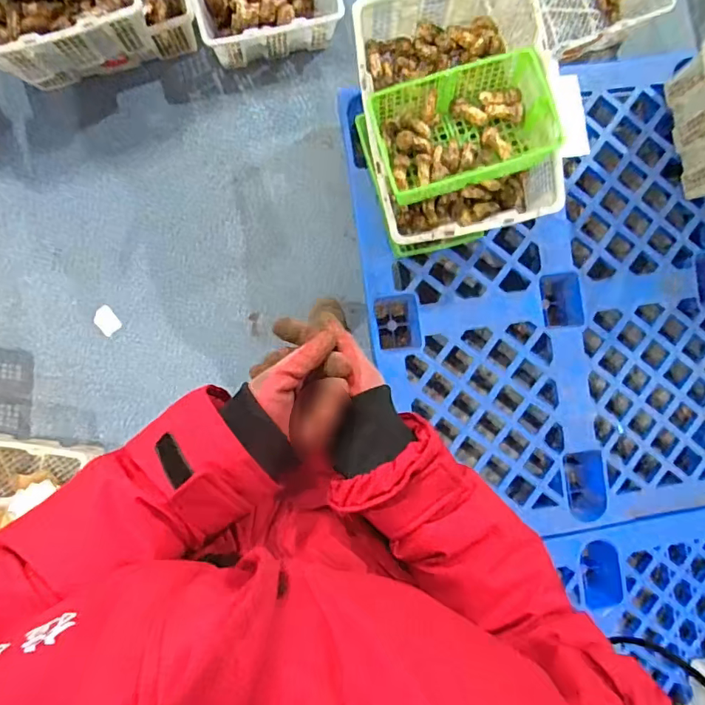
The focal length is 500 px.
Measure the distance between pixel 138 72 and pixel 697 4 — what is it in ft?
5.175

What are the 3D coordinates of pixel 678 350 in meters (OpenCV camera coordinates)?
(0.829, -0.005, 1.264)

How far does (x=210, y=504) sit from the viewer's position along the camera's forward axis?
14.67 inches

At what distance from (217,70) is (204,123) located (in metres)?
0.137

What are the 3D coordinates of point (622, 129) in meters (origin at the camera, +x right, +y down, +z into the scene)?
(0.719, -0.593, 1.321)

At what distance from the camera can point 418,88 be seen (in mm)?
980

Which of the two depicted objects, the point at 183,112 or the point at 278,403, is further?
the point at 183,112

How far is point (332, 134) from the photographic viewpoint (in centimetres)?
132.4

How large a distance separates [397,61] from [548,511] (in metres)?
1.118

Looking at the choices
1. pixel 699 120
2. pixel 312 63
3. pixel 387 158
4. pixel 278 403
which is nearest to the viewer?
pixel 278 403

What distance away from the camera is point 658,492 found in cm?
128.5

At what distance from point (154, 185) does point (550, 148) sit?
0.964m

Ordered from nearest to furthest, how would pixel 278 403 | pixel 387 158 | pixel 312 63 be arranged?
pixel 278 403
pixel 387 158
pixel 312 63

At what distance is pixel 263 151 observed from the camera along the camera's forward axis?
1.322 metres

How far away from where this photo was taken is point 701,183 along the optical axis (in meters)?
1.207

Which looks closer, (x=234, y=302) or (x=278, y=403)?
(x=278, y=403)

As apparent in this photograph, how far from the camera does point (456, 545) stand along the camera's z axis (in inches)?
15.05

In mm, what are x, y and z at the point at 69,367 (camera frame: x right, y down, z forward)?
(-743, 40, 1301)

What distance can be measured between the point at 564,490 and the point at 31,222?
5.042 feet

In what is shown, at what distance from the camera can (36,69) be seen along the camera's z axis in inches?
42.89

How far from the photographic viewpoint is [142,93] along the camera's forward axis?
130.0 cm

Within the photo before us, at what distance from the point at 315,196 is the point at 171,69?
49.5 cm

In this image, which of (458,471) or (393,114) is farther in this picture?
(393,114)
